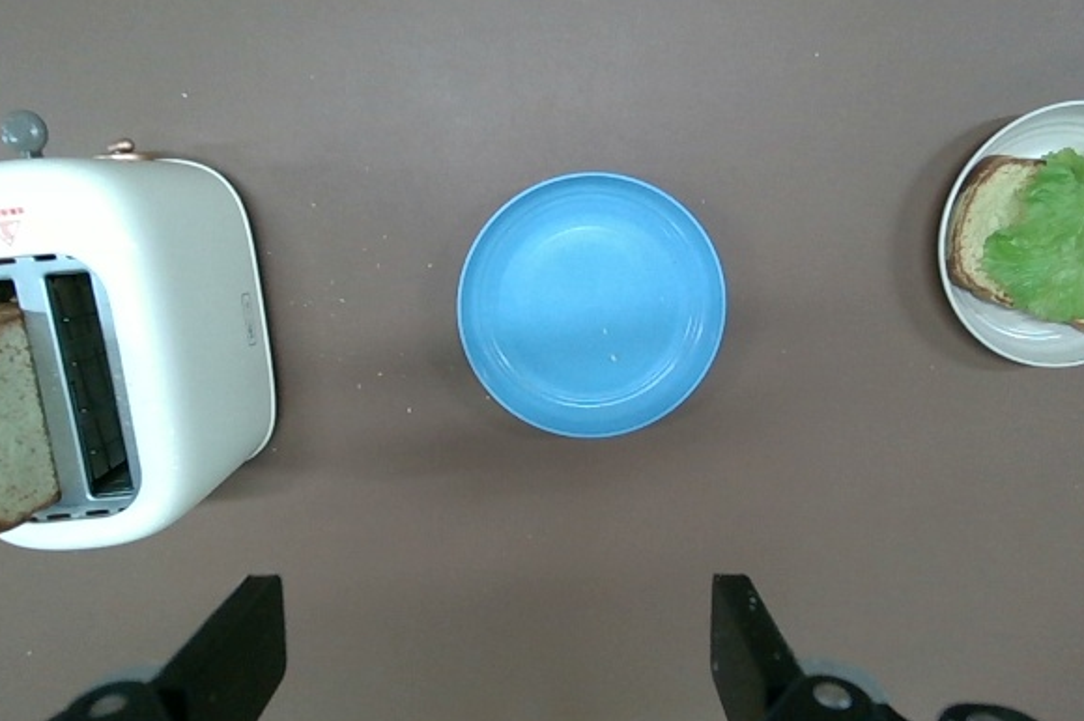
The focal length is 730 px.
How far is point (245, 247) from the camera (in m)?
0.519
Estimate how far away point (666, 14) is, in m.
0.523
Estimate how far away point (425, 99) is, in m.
0.528
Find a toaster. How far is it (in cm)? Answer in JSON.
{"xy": [122, 253], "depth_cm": 38.6}
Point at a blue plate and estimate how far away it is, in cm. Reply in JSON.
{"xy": [591, 294], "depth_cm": 54.8}
